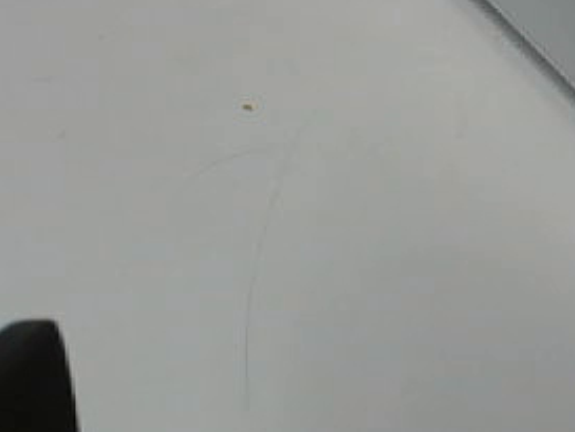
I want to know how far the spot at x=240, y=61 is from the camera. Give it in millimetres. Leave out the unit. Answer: 520
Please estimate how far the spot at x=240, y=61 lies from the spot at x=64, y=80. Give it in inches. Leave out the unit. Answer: 3.4
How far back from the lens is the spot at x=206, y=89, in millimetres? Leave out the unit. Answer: 511
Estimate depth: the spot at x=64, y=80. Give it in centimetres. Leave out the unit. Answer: 52.3
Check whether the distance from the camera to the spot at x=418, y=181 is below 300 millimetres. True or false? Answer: false
